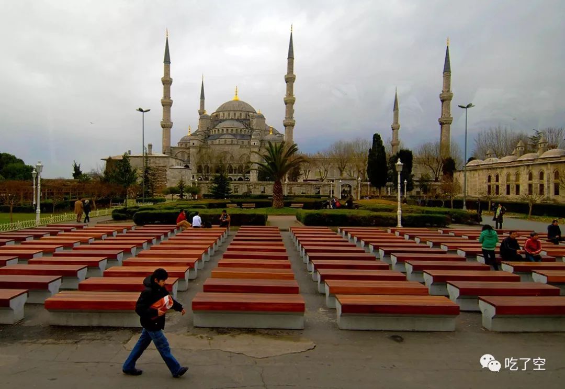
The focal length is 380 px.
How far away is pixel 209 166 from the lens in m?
68.1

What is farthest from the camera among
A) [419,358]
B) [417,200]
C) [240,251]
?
[417,200]

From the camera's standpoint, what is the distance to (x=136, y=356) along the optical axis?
3.70 meters

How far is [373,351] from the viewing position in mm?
4391

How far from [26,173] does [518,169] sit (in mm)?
54778

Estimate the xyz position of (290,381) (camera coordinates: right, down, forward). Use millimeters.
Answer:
(78, 1800, 3652)

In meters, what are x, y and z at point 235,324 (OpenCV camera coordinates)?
(-0.62, 1.73, 5.05)

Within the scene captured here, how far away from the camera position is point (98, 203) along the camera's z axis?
1291 inches

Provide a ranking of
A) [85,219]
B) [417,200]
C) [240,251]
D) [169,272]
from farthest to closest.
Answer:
[417,200] > [85,219] > [240,251] > [169,272]

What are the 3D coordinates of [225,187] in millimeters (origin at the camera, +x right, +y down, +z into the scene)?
(-6320, -757, 42188)

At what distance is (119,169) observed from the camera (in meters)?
36.1

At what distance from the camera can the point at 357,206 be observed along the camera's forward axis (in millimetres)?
26938

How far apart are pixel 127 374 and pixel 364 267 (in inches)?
181

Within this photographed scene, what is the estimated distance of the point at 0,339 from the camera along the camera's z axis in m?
4.57

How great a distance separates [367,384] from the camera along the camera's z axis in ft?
11.8

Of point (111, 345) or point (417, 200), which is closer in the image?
point (111, 345)

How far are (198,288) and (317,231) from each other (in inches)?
257

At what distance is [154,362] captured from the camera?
402 cm

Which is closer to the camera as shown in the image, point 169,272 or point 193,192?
point 169,272

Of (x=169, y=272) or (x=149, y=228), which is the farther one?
(x=149, y=228)

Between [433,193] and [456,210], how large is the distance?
28.6 m

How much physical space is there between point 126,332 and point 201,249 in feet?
12.9

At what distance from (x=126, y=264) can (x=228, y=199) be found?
32395 millimetres
